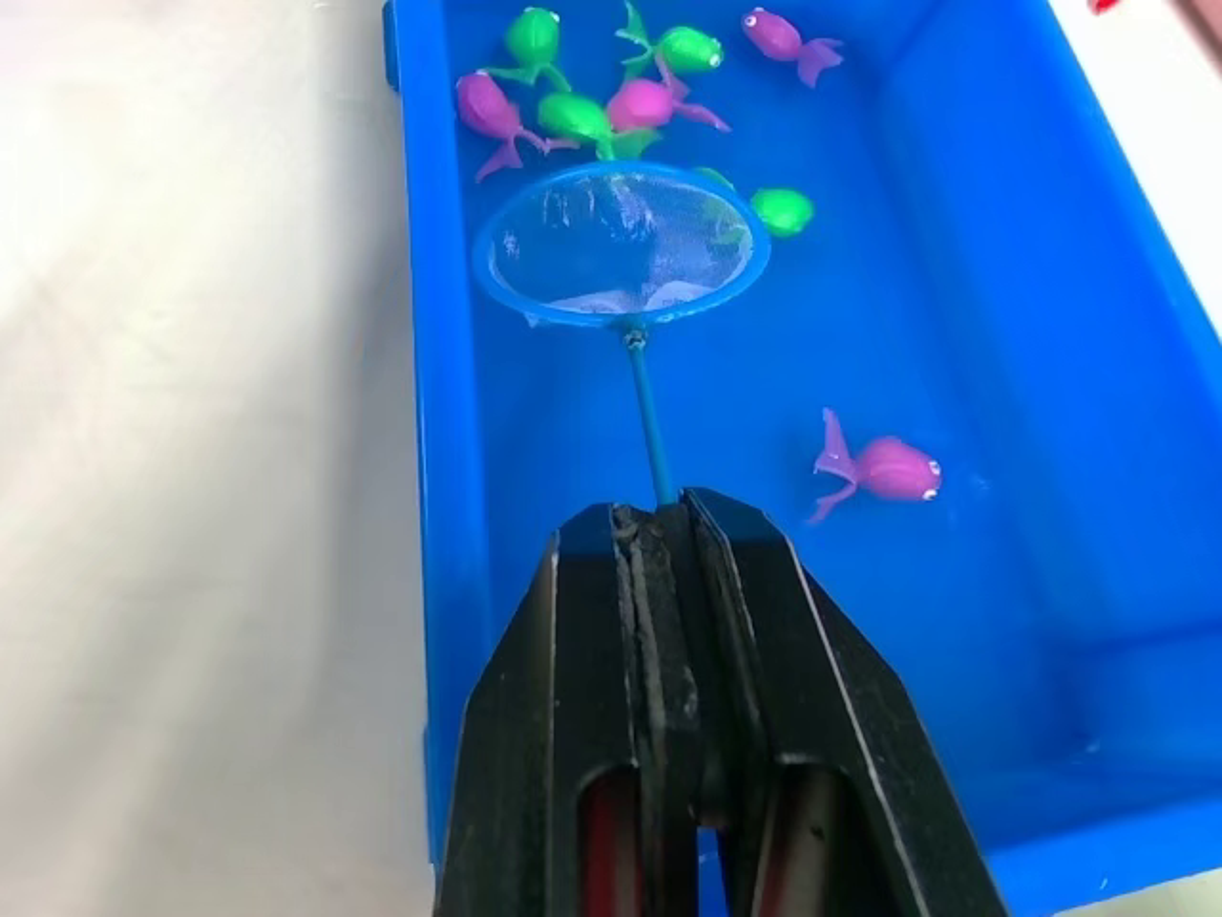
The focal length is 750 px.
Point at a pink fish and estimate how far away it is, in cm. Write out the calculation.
Position in the image: (892, 469)
Edge pixels: (815, 465), (941, 478)
Span in the image = sqrt((941 - 815)^2 + (478 - 465)^2) = 127 px
True span: about 3.6 cm
Distance = focal length * true span / span in the image = 750 * 3.6 / 127 = 21.3 cm
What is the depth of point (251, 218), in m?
0.235
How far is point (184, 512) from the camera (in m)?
0.198
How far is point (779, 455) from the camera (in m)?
0.212
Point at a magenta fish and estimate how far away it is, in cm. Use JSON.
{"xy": [642, 104], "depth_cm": 23.4}
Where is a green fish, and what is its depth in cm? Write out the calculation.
Position in the image: (569, 115)
Edge pixels: (541, 103), (643, 152)
Span in the image = sqrt((643 - 541)^2 + (152 - 103)^2) = 113 px
True span: about 3.4 cm
Distance = focal length * true span / span in the image = 750 * 3.4 / 113 = 22.6 cm
